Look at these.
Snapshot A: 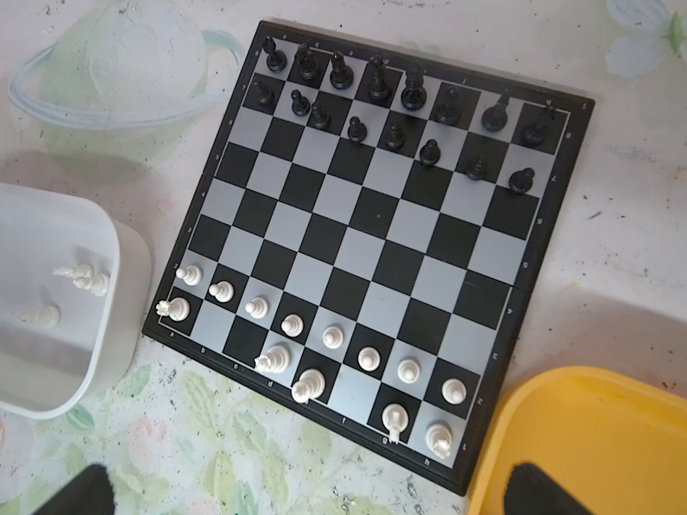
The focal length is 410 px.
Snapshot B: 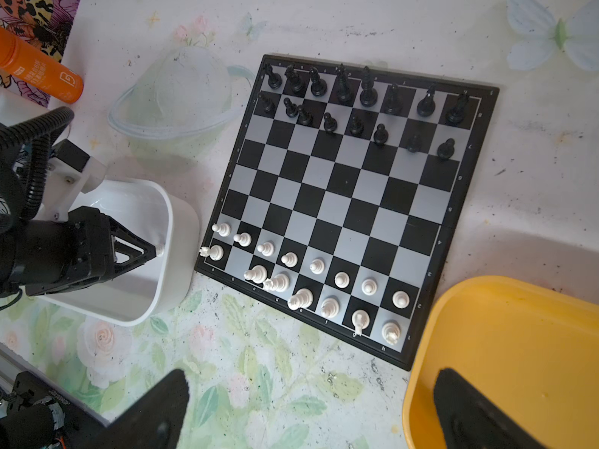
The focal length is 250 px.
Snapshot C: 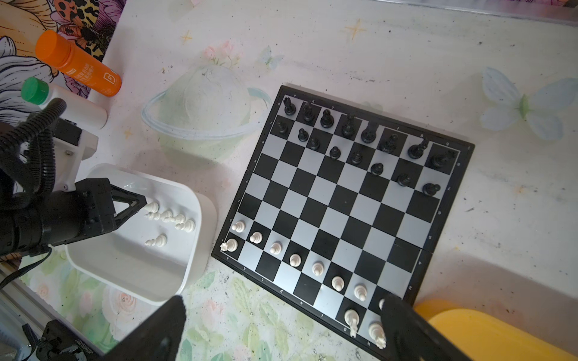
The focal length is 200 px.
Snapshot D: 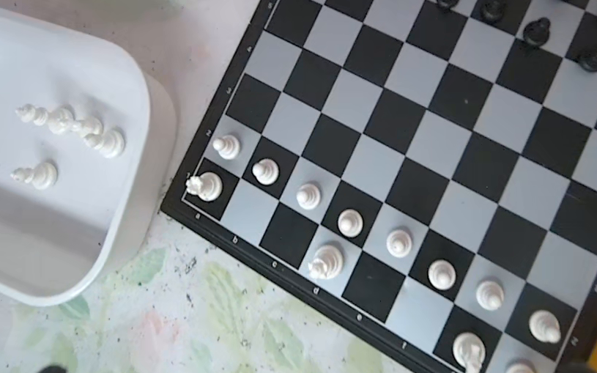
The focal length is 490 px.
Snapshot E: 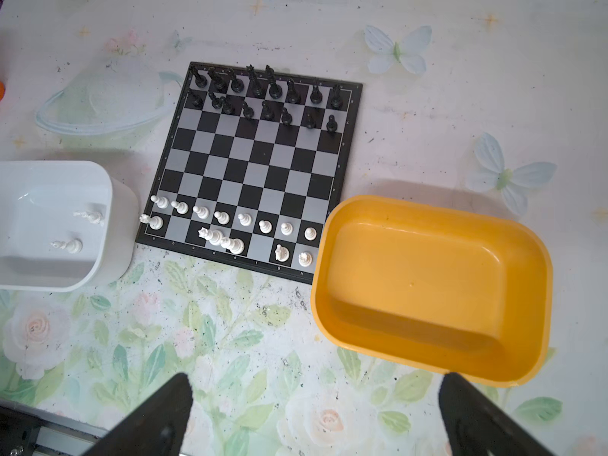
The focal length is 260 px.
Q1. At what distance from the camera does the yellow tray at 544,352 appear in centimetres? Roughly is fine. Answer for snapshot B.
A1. About 22 centimetres.

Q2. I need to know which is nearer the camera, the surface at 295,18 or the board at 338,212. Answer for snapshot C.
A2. The board at 338,212.

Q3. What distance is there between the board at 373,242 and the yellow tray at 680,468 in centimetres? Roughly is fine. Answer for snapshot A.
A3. About 25 centimetres.

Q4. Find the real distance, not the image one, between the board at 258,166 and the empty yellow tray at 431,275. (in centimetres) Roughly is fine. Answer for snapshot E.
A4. About 28 centimetres.

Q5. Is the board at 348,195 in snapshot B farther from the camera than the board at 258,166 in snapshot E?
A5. No.

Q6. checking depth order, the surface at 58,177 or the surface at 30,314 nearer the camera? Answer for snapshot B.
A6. The surface at 58,177.

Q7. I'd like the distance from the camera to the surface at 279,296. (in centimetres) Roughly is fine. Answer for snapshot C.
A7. About 29 centimetres.

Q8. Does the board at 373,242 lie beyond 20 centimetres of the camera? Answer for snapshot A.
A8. Yes.

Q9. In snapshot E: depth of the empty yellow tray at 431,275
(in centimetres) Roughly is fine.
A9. About 33 centimetres.

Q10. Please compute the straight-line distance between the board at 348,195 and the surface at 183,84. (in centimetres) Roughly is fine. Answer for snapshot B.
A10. About 32 centimetres.

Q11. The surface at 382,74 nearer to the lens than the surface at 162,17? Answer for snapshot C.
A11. Yes.

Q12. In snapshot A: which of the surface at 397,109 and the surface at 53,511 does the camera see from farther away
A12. The surface at 397,109.

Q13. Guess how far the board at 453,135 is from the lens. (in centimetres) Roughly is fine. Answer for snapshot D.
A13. About 32 centimetres.

